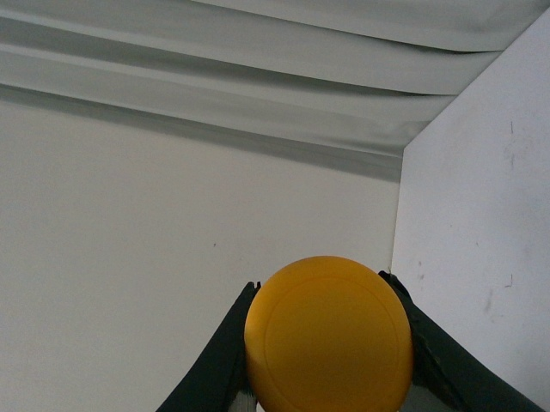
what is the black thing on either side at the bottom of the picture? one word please gripper
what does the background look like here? it's mostly plain pale surfaces, with grey folded or ridged material along the top.
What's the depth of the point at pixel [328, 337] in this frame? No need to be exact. 7 cm
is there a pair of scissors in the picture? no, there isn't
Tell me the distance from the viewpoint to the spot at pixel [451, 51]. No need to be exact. 53 cm
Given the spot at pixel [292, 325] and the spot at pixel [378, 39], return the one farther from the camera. The spot at pixel [378, 39]
